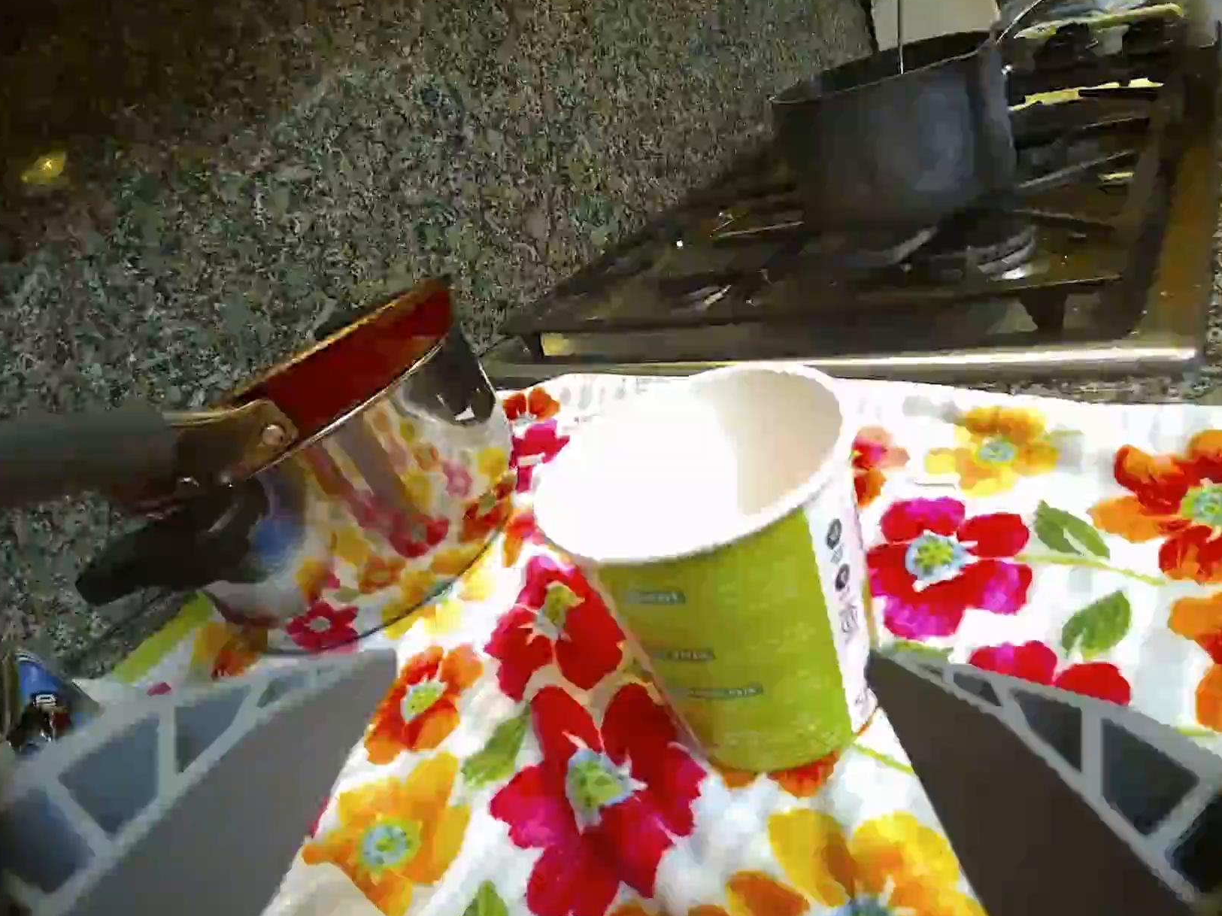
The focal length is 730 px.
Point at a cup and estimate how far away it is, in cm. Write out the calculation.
Location: (705, 498)
Edge pixels: (682, 380), (725, 765)
Apparent size = sqrt((725 - 682)^2 + (765 - 380)^2) = 387 px
Actual size: about 11.4 cm
Depth = focal length * actual size / apparent size = 730 * 11.4 / 387 = 21.5 cm
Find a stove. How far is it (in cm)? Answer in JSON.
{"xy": [1073, 275], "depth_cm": 33.3}
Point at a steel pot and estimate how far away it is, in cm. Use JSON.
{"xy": [899, 135], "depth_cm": 40.1}
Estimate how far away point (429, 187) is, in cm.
64.2
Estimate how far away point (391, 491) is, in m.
0.33
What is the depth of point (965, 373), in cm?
34.4
